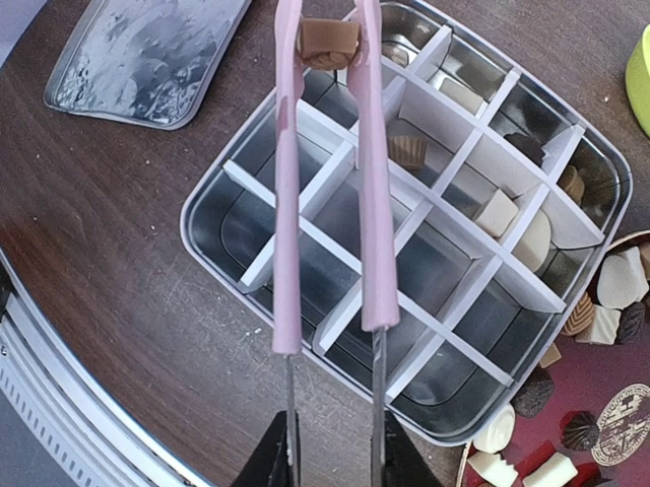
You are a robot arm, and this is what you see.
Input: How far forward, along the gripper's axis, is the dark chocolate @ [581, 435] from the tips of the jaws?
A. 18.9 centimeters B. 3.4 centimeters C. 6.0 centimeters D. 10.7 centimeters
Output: B.
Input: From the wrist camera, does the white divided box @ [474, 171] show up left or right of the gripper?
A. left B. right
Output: B.
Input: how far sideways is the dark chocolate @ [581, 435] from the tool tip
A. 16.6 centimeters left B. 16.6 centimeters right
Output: B.
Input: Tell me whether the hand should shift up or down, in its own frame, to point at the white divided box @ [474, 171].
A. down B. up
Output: B.
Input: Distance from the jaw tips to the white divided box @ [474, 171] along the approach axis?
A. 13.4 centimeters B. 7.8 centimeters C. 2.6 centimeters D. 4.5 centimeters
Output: A.
